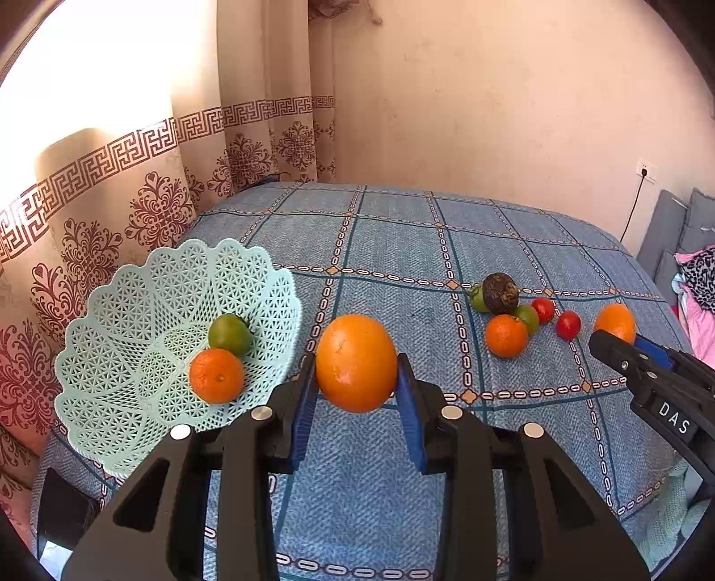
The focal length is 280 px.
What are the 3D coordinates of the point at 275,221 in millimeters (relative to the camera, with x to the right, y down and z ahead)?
(-110, -102, 366)

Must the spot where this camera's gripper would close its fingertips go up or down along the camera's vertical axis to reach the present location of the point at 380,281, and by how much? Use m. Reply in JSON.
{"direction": "up", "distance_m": 0.047}

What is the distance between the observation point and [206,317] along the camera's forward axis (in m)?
0.230

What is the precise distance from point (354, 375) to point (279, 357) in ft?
0.265

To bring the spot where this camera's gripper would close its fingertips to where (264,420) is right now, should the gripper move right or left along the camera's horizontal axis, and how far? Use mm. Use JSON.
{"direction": "left", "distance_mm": 26}

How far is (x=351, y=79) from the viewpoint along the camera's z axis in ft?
2.662

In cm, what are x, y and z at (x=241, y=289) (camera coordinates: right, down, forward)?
(-9.9, -0.4, 23.0)

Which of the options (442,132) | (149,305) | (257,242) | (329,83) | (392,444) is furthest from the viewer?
(442,132)

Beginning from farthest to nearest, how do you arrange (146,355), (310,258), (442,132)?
1. (442,132)
2. (310,258)
3. (146,355)

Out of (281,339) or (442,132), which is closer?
(281,339)

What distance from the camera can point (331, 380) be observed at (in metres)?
0.103

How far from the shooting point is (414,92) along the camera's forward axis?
0.806 m

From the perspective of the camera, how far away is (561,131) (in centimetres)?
73.4

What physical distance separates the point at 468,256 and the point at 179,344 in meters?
0.324

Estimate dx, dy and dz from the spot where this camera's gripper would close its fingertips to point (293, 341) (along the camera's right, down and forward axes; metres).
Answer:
(-0.036, -0.006, 0.028)

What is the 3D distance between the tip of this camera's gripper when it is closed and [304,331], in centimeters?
10.6

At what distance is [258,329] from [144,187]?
0.291 metres

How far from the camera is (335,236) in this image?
1.090 ft

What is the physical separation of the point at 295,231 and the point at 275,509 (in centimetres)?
30.2

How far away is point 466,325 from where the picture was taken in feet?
0.774

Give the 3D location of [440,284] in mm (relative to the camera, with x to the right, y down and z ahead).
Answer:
(90, -10, 279)

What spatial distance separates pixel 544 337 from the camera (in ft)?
0.725

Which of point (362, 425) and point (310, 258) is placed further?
point (310, 258)

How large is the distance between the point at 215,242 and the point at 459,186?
0.984 meters

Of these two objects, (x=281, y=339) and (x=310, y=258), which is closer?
(x=281, y=339)

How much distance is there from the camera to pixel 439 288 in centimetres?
27.4

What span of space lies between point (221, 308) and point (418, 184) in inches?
39.48
